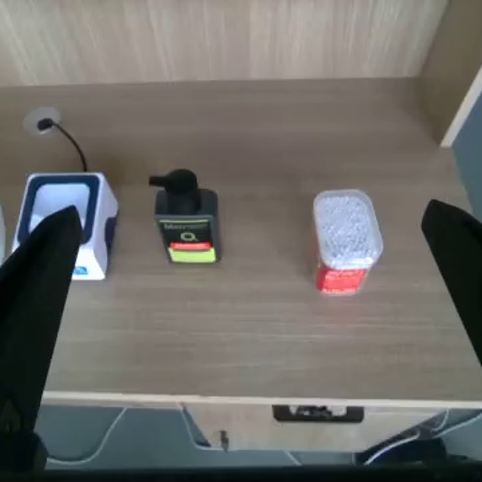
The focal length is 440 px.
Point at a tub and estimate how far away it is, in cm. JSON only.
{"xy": [346, 240], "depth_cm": 43.4}
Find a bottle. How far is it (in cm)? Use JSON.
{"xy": [188, 221], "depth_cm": 42.5}
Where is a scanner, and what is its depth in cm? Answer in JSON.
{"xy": [95, 247], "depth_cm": 46.8}
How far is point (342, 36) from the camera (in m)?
0.611
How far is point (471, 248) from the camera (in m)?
0.098
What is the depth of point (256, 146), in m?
0.613
